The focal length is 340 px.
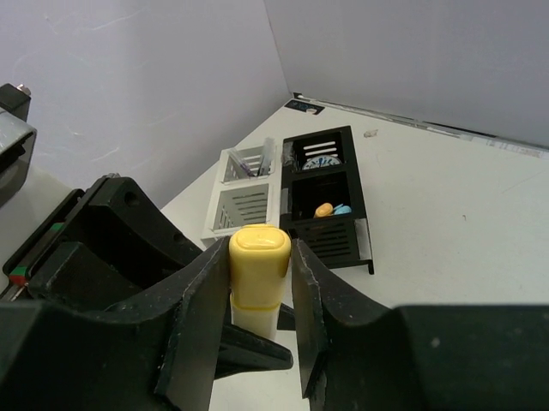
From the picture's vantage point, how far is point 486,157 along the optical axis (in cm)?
56.9

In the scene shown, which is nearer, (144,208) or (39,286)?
(39,286)

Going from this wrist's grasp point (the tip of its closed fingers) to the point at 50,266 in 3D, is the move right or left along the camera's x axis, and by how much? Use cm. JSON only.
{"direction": "left", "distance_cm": 7.8}

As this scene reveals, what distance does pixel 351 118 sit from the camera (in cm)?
74.6

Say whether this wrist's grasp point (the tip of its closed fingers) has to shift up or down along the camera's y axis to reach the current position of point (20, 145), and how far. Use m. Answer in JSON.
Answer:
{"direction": "up", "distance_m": 0.038}

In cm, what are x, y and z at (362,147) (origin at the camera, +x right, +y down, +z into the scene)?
(17.6, -12.6, 67.3)

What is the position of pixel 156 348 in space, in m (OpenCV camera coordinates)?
(-0.020, 0.024, 0.057)

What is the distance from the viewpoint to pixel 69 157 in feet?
1.968

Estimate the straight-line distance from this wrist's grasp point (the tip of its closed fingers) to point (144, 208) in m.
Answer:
0.061

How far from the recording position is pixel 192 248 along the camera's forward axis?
0.585ft

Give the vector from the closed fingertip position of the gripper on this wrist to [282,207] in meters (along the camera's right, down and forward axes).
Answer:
(0.017, -0.020, 0.291)

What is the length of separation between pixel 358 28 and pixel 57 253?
0.689 m

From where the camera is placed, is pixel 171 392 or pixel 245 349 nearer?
pixel 171 392

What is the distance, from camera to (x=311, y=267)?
10.9cm

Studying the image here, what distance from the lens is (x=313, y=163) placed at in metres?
0.535

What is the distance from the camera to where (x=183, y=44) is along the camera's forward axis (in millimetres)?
664

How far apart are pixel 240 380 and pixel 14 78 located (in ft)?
1.823

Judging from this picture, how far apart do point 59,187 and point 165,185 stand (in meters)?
0.627

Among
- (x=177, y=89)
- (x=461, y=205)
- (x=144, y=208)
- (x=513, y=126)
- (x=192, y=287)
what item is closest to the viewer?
(x=192, y=287)

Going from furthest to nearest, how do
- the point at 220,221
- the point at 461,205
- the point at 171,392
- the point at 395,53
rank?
the point at 395,53
the point at 461,205
the point at 220,221
the point at 171,392

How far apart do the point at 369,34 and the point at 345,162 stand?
34.0 centimetres

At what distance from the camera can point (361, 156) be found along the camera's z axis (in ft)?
2.153

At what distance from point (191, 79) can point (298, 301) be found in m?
0.693

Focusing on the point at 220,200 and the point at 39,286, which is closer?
the point at 39,286

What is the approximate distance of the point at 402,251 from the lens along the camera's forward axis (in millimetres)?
497

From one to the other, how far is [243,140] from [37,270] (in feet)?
2.316

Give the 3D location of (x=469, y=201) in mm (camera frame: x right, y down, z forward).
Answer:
(305, -14, 521)
